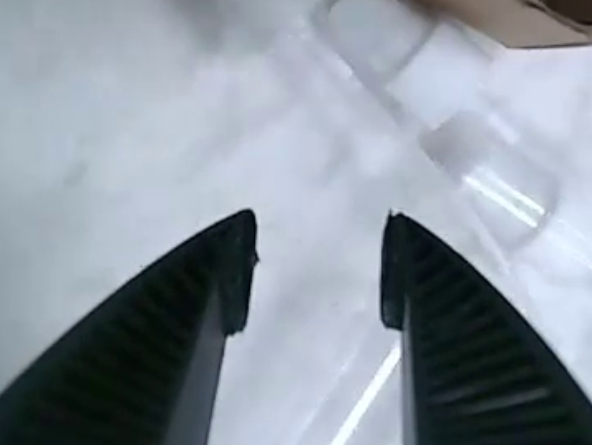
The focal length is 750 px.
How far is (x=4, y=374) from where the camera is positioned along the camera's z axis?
202 mm

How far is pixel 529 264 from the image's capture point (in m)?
0.213

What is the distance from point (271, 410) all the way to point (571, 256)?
3.71 inches

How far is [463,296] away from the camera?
0.378 ft

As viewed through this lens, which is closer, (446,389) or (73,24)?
(446,389)

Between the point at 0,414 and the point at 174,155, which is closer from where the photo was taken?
the point at 0,414

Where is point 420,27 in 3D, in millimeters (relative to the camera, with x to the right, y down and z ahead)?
(32, -50, 188)

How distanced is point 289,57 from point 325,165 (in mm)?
31

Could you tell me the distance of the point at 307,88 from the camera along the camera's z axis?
203 mm

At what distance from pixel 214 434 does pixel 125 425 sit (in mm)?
126

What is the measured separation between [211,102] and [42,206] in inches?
2.02

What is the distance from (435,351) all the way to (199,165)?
4.44 inches

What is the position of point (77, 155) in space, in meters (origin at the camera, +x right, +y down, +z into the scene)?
(-0.057, -0.018, 0.196)

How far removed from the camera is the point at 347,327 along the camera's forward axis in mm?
213

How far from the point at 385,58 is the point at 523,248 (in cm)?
6.8

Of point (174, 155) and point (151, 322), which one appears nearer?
point (151, 322)

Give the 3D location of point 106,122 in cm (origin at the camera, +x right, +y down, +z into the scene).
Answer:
(-4.9, -2.6, 19.5)

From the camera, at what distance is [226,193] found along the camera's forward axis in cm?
20.4

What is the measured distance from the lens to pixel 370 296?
213mm

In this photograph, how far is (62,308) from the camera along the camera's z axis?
20.2cm

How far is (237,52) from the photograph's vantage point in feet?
0.650
